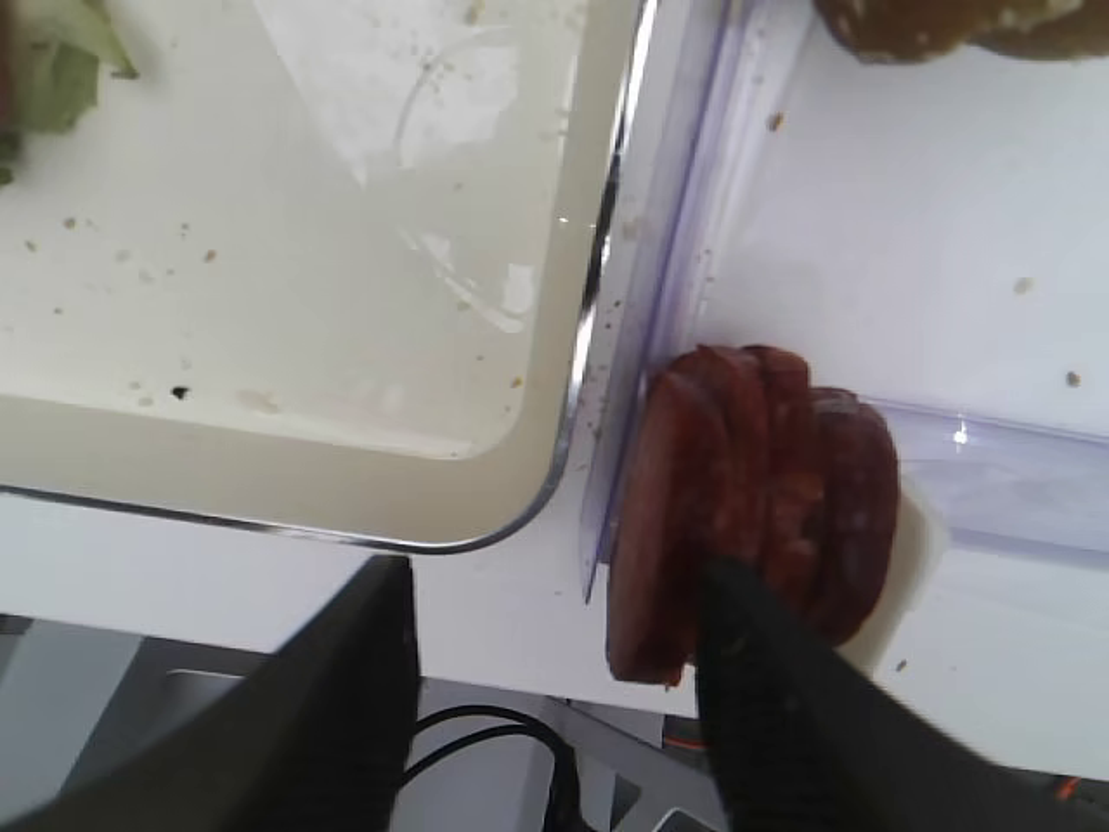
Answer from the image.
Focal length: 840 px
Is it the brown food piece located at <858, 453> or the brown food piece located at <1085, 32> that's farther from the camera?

The farther one is the brown food piece located at <858, 453>.

